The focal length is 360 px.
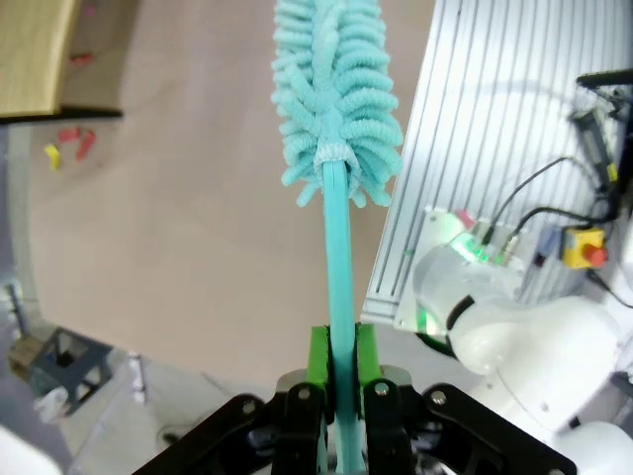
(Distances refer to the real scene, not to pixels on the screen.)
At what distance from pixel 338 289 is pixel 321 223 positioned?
350 mm

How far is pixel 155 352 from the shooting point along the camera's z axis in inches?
22.12

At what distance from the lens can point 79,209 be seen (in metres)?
0.486

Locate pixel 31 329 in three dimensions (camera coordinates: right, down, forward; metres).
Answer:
(-1.819, 0.541, 1.696)

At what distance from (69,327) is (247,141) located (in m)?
0.493

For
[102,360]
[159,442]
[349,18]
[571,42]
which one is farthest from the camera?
[159,442]

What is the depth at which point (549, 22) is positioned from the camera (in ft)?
1.616

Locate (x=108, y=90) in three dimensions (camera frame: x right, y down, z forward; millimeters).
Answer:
(-309, -223, 429)

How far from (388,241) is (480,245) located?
16.5cm

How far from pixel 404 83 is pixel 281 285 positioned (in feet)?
1.066

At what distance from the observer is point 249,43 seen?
1.345 feet

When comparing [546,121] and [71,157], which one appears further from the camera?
[546,121]

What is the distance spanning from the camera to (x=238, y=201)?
0.478 m

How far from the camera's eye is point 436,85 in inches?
21.61

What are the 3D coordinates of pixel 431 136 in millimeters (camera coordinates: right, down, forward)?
(192, -183, 575)

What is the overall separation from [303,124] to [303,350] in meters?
0.467

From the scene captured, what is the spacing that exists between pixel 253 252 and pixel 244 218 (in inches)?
2.01

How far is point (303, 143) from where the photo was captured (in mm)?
141

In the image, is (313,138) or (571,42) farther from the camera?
(571,42)

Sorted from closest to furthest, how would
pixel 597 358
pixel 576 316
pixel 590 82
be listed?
pixel 597 358 < pixel 576 316 < pixel 590 82

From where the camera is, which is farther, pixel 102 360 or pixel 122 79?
pixel 102 360

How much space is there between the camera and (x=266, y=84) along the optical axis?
0.428 m

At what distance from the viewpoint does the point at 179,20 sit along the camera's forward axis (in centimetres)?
39.8
